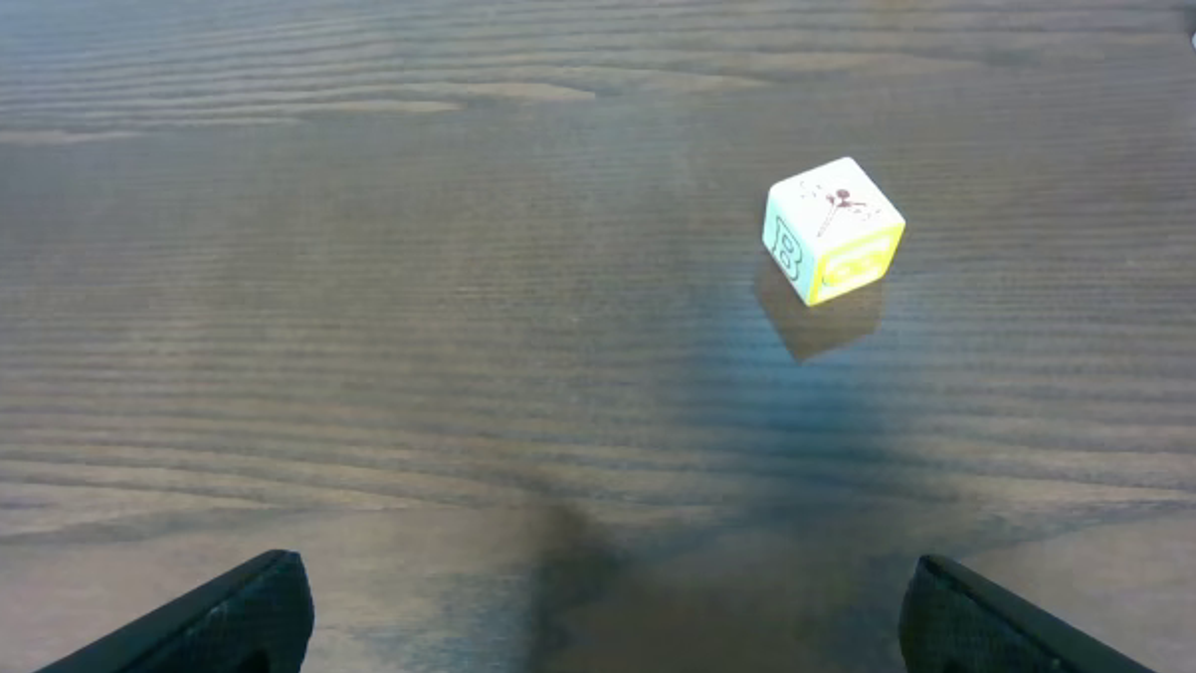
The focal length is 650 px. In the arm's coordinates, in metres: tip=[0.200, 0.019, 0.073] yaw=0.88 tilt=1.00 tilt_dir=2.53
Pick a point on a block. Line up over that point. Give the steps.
Block: pixel (830, 222)
Where the gripper would land: (634, 656)
Offset right in the image ~ 0.063 m
Offset up in the image ~ 0.117 m
Image right, in the arm's axes = (cos(yaw), sin(yaw)) = (cos(0.88), sin(0.88)) = (0.637, 0.771)
Image up, in the arm's axes = (-sin(yaw), cos(yaw)) = (-0.771, 0.637)
Move = offset right * image right + offset up * image up = 0.063 * (0.637, 0.771) + 0.117 * (-0.771, 0.637) = (-0.050, 0.123) m
Target = tip + move = (0.200, 0.019) + (-0.050, 0.123) = (0.150, 0.142) m
Length of the move = sqrt((-0.050)**2 + 0.123**2) = 0.133 m
Lined up before the move (within 0.02 m)? 0.133 >= 0.02, so no
